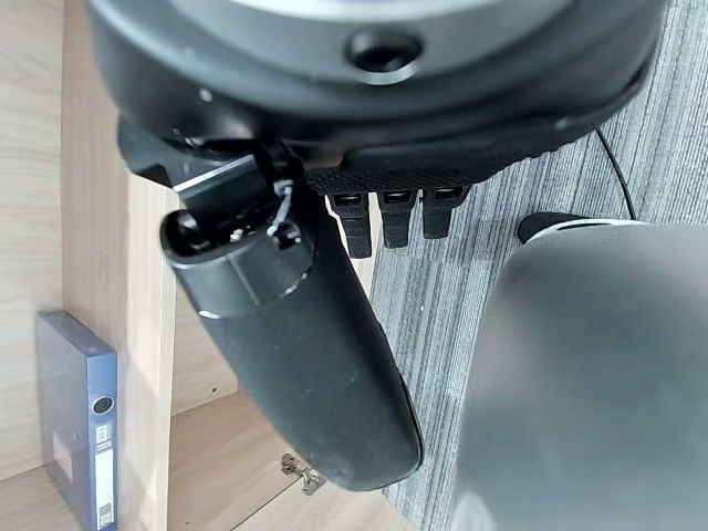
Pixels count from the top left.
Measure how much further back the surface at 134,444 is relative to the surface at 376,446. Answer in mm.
366 mm.
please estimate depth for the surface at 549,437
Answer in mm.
90 mm.
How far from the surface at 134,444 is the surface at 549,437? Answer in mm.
517 mm.
